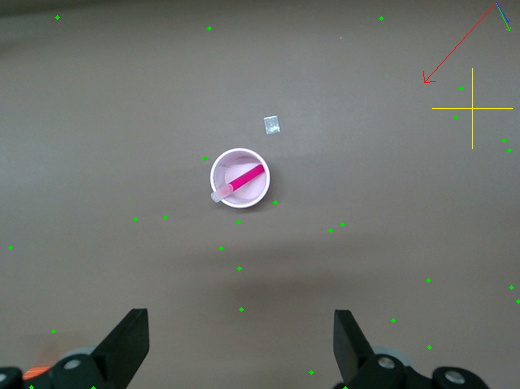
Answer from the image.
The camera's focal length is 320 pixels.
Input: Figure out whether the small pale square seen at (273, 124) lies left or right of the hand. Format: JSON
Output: {"result": "right"}
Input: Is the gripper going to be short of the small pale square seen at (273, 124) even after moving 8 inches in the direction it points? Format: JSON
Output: {"result": true}
